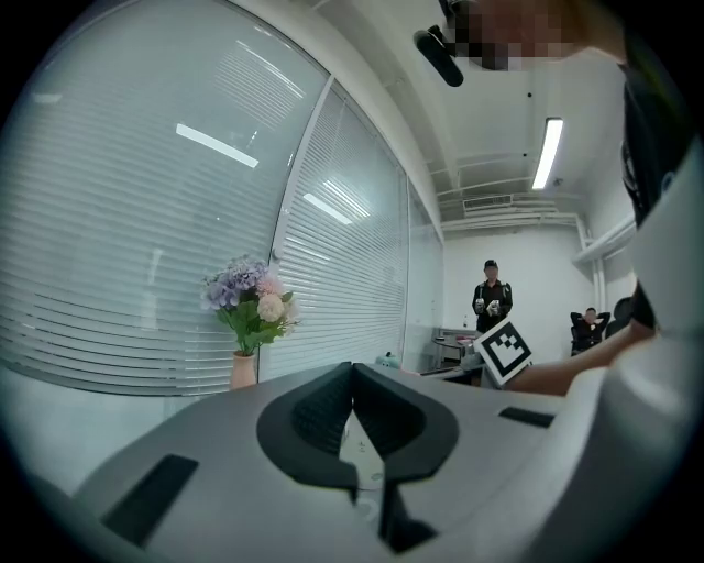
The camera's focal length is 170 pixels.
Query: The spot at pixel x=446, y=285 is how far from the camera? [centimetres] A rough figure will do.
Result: roughly 297 centimetres
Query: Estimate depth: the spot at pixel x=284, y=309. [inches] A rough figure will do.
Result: roughly 11 inches
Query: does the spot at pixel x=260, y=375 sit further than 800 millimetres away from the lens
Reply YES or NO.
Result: NO
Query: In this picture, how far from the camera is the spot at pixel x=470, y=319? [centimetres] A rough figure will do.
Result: roughly 259 centimetres
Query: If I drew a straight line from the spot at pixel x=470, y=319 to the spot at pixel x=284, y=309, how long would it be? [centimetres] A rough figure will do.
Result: roughly 332 centimetres
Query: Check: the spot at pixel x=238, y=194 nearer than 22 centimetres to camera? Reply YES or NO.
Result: NO
